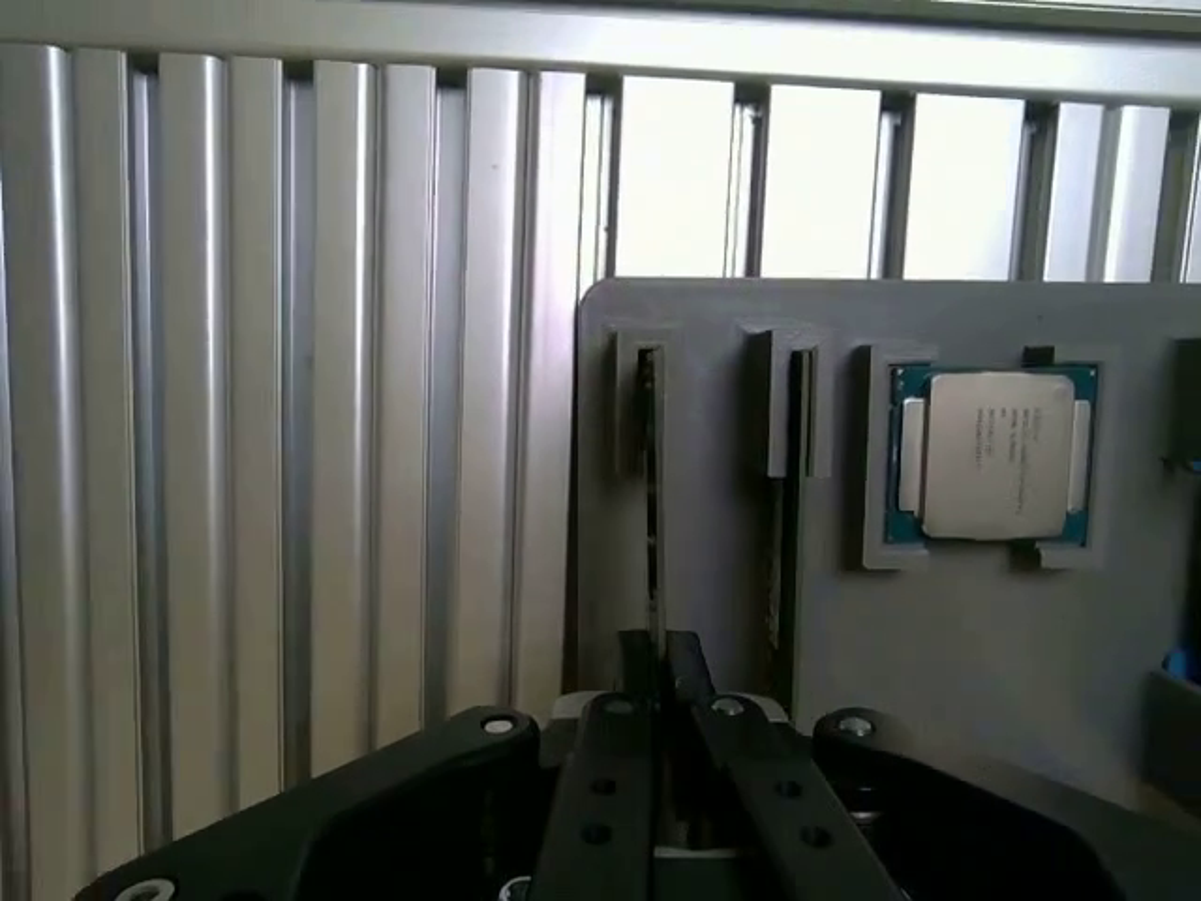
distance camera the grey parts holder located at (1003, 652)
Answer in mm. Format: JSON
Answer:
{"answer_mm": 205}
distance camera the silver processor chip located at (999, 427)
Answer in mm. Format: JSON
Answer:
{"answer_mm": 185}
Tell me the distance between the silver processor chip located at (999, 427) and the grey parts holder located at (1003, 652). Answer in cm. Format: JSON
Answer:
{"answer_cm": 6.6}
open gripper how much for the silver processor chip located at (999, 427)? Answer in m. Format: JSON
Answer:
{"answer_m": 0.038}
